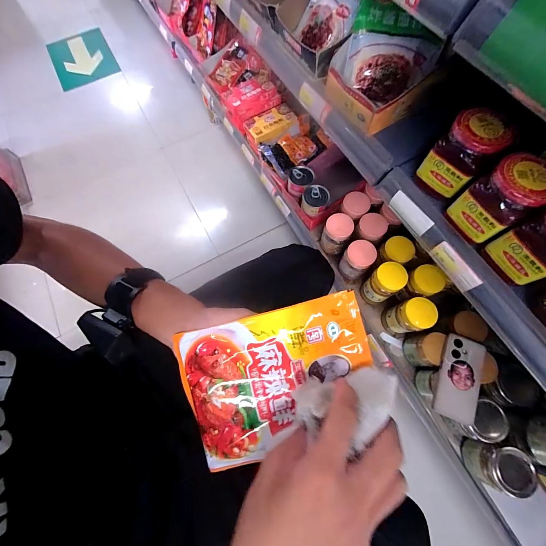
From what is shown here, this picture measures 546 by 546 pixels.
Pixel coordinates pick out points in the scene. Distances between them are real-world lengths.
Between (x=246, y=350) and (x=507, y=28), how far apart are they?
36.2 centimetres

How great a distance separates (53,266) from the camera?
1.053ft

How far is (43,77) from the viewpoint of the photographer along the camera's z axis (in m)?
1.531

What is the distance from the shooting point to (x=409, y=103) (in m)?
0.445

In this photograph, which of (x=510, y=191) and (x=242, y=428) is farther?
(x=510, y=191)

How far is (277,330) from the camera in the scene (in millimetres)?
246

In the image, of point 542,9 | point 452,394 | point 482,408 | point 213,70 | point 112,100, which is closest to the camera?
point 542,9

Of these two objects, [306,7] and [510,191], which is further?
[306,7]

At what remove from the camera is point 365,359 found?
0.247m

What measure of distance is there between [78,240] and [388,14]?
583mm

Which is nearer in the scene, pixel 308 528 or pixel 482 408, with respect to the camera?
pixel 308 528

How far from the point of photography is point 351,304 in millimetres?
246

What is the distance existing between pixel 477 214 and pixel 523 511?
2.342ft

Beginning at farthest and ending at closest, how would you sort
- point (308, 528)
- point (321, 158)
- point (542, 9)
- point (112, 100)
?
point (112, 100), point (321, 158), point (542, 9), point (308, 528)

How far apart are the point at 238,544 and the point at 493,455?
0.641m

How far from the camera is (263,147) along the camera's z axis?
0.787 m

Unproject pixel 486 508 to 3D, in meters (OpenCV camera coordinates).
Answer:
(0.483, 0.532, 0.591)

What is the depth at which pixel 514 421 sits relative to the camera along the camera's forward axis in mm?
552

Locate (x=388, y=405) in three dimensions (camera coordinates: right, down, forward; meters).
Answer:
(0.088, 0.100, 0.199)

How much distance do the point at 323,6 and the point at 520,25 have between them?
1.457 ft

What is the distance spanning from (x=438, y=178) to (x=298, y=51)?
0.375m

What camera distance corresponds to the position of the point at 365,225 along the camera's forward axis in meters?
0.690

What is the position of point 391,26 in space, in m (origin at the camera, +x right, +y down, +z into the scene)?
(0.194, -0.404, 0.429)
